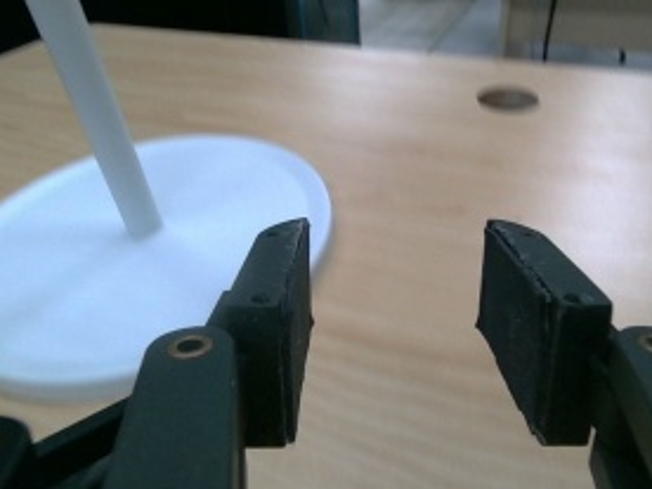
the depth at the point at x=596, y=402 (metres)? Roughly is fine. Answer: Around 0.07 m.
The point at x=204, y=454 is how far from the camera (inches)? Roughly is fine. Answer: It's about 2 in away.
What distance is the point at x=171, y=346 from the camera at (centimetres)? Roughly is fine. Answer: I'd say 7 cm.
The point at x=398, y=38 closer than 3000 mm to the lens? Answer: Yes
